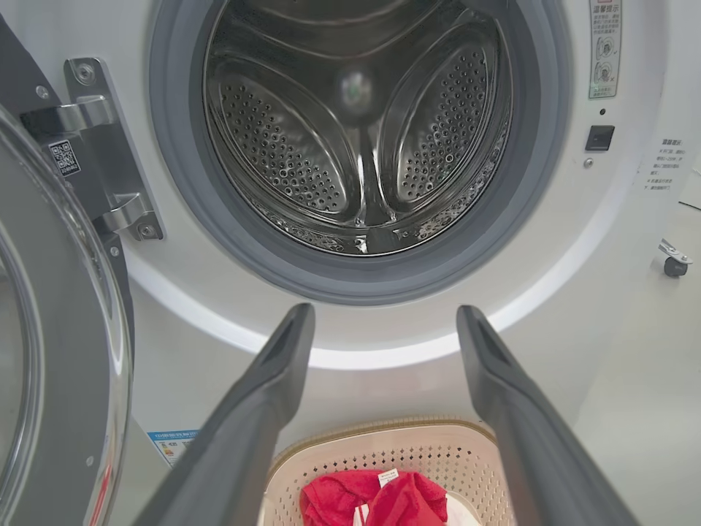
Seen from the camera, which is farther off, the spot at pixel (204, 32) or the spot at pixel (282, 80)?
The spot at pixel (282, 80).

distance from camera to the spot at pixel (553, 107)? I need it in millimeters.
About 267 mm.

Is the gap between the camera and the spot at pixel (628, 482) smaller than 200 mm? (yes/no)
No.

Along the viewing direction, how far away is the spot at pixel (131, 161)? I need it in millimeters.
About 288 mm.

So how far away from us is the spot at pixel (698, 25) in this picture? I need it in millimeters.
About 223 mm.

